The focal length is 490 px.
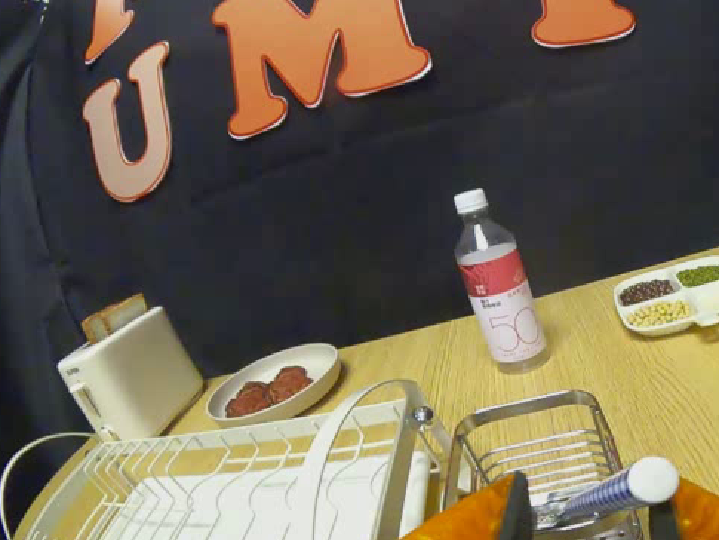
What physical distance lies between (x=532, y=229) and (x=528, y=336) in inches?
11.97

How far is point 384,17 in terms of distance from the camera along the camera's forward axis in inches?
26.65

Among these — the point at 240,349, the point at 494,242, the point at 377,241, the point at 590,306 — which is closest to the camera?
the point at 494,242

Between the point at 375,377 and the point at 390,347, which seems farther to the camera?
the point at 390,347

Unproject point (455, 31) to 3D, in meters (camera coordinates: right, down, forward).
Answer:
(0.107, -0.407, 0.647)

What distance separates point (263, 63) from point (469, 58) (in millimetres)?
355

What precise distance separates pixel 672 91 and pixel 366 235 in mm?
531

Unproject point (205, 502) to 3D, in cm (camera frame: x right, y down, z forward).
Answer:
(-17.6, 23.6, 40.3)

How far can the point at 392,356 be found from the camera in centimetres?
62.4

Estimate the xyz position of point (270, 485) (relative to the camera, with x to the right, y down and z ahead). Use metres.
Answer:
(-0.099, 0.208, 0.394)

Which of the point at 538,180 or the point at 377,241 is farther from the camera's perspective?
the point at 377,241

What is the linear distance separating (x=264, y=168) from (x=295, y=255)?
6.83 inches

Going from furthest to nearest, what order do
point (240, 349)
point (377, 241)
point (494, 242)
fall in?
point (240, 349), point (377, 241), point (494, 242)

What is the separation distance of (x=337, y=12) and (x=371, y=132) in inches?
9.76

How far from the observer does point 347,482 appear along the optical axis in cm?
35.5

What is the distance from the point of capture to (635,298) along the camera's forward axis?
46.5 centimetres

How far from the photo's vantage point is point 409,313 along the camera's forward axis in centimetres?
78.2

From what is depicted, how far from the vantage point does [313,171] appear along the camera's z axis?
77.4 centimetres

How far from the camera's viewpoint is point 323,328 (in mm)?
842

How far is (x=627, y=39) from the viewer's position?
22.09 inches

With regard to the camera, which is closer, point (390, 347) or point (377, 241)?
point (390, 347)

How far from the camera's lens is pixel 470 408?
419 mm

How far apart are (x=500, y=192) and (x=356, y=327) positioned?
1.134 feet
